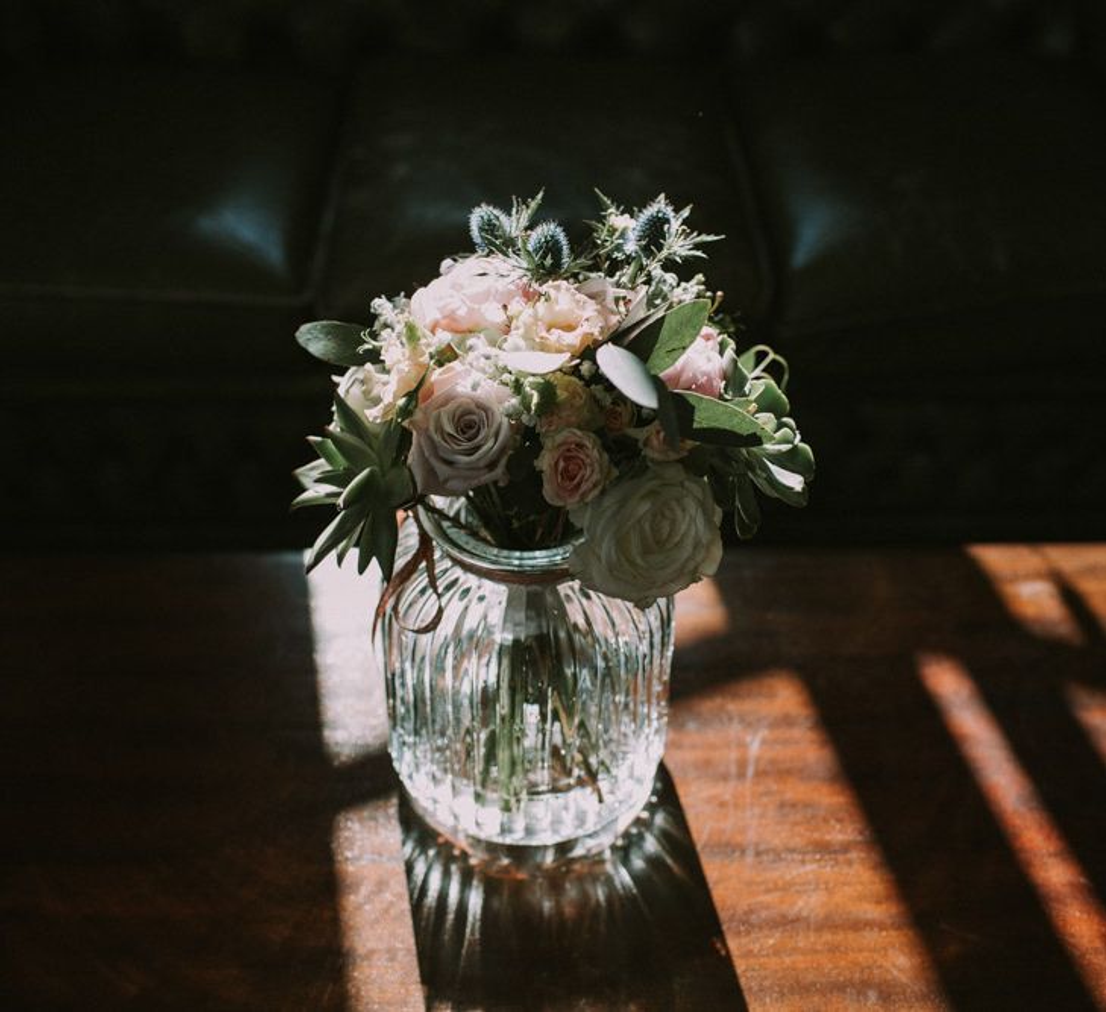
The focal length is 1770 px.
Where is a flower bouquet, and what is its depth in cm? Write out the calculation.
Position in the image: (545, 504)
Endpoints: (495, 841), (600, 194)
Apparent size = sqrt((600 - 495)^2 + (841 - 194)^2) = 655 px
True size ≈ 34.6 cm
Distance = focal length * true size / apparent size = 1770 * 34.6 / 655 = 93.5 cm
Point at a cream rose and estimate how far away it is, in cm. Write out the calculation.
Position in the image: (648, 536)
Endpoints: (572, 571), (715, 504)
Apparent size = sqrt((715 - 572)^2 + (571 - 504)^2) = 158 px
True size ≈ 8.0 cm
Distance = focal length * true size / apparent size = 1770 * 8.0 / 158 = 89.6 cm
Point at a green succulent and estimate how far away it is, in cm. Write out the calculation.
Position in the image: (358, 487)
Endpoints: (352, 408), (360, 572)
Apparent size = sqrt((360 - 352)^2 + (572 - 408)^2) = 164 px
True size ≈ 8.6 cm
Distance = focal length * true size / apparent size = 1770 * 8.6 / 164 = 92.8 cm
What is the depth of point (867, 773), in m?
1.14
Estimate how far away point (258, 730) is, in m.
1.16
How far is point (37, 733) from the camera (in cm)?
115.6
